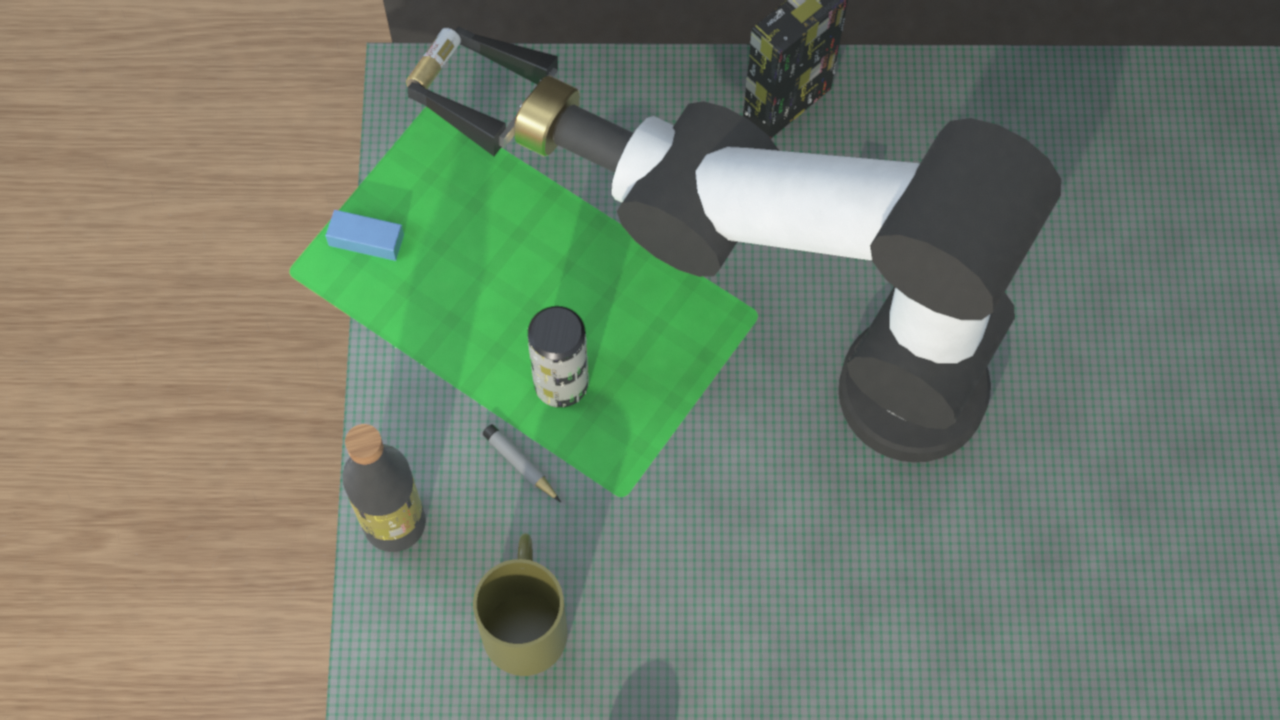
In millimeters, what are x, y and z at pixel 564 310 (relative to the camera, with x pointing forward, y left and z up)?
(1801, 69, 45)

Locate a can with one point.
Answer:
(558, 356)

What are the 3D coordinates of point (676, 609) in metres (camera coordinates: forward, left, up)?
(1.837, -0.034, -0.231)

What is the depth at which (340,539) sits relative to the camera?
6.103 ft

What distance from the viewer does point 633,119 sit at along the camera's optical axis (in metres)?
2.025

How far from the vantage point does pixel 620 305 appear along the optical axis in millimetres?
1948

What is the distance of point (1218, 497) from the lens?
1.878 metres

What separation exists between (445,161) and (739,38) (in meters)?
0.495

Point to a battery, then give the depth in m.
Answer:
(434, 58), 1.859 m

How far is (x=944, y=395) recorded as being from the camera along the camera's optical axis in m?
1.728

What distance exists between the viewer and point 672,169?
175.9 centimetres

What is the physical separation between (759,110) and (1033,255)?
1.013ft

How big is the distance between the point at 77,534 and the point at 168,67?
68.8cm

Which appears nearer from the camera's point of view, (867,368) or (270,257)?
(867,368)

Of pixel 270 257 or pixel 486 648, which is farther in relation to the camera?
pixel 270 257

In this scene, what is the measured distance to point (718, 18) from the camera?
7.551ft

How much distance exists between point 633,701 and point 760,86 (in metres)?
0.607

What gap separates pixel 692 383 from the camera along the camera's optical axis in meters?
1.919
